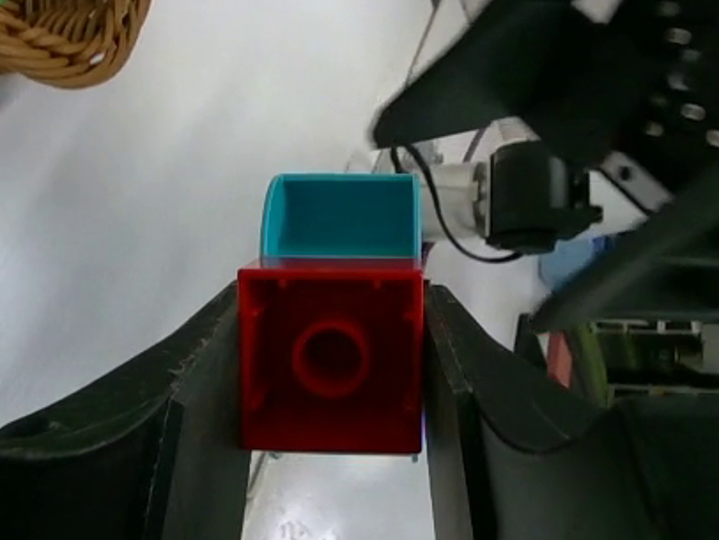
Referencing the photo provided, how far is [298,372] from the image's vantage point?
0.12 meters

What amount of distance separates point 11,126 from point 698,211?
0.26 meters

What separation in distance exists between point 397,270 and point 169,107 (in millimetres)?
278

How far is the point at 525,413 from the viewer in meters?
0.08

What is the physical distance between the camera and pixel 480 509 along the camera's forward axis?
0.225ft

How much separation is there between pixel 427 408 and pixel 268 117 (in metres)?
0.35

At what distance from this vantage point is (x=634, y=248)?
187mm

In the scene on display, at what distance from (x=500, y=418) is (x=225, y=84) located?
1.192ft

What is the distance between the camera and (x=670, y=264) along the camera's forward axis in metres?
0.20

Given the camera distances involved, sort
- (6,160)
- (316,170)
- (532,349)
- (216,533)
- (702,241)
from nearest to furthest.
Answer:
1. (216,533)
2. (702,241)
3. (6,160)
4. (316,170)
5. (532,349)

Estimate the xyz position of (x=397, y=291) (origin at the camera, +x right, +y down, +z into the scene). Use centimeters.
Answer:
(0.7, 0.3, 12.0)

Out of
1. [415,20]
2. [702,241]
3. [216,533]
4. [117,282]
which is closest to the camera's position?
[216,533]

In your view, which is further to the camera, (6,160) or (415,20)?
(415,20)

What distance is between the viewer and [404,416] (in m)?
0.12

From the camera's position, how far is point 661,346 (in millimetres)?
6106

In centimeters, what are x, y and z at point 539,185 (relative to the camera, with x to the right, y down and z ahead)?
(13.2, -6.3, 50.5)

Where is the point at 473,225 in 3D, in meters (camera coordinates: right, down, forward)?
(0.091, -0.036, 0.553)

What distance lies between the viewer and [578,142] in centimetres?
25.2

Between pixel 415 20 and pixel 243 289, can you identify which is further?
pixel 415 20

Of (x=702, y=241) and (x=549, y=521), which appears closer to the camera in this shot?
(x=549, y=521)

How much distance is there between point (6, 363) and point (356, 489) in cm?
31.8

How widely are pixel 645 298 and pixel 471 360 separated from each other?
0.13 metres

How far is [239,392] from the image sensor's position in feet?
0.40
